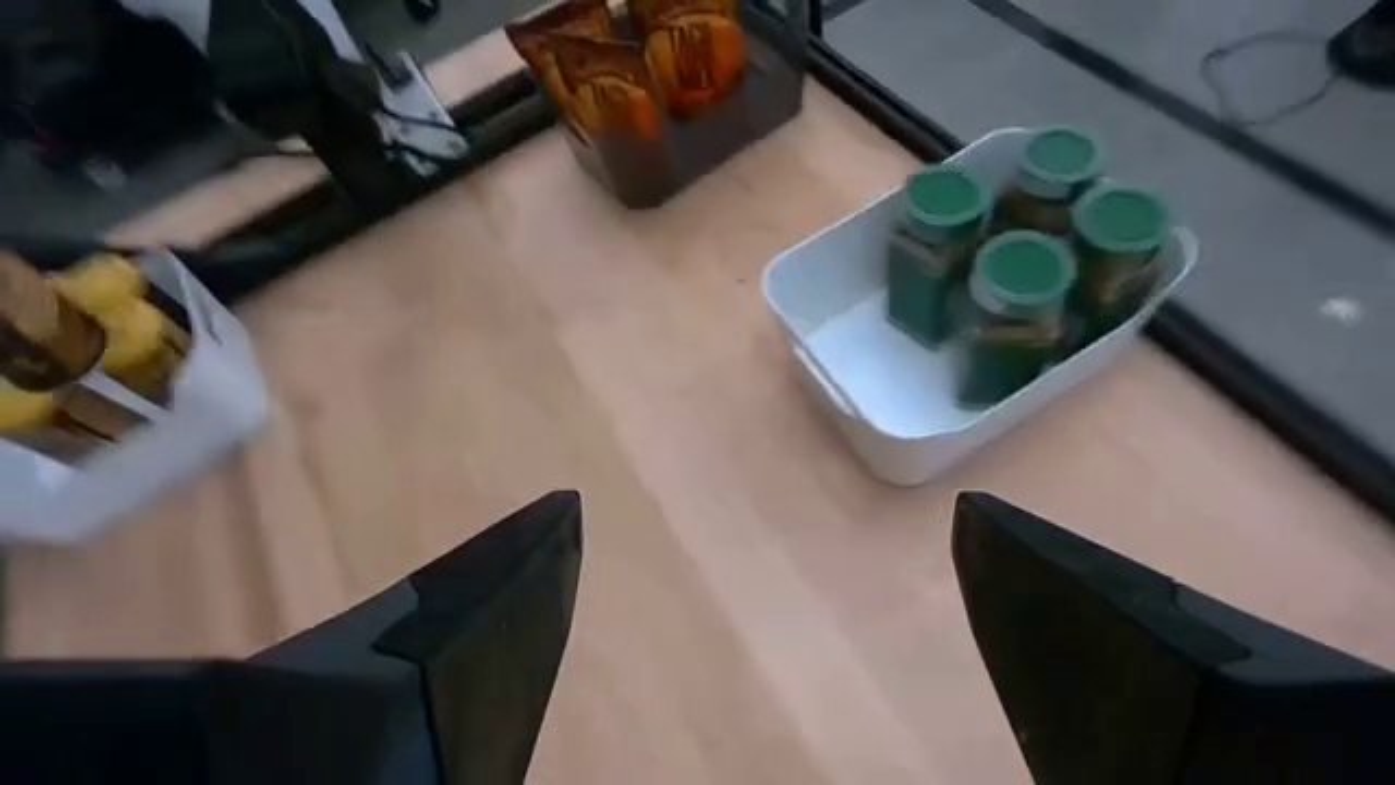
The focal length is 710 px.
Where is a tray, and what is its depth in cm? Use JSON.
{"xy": [879, 380], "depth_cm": 44.0}
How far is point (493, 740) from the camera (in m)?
0.072
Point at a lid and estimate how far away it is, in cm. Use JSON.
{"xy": [1121, 216], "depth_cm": 33.7}
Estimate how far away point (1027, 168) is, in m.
0.363
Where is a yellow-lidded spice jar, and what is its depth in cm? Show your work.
Pixel: (147, 347)
Endpoints: (122, 382), (161, 314)
Span in the image = sqrt((161 - 122)**2 + (382 - 314)**2) = 78 px
Real span ~ 5.1 cm
Distance from the camera = focal length * real span / span in the image = 710 * 5.1 / 78 = 46.4 cm
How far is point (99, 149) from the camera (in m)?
2.213
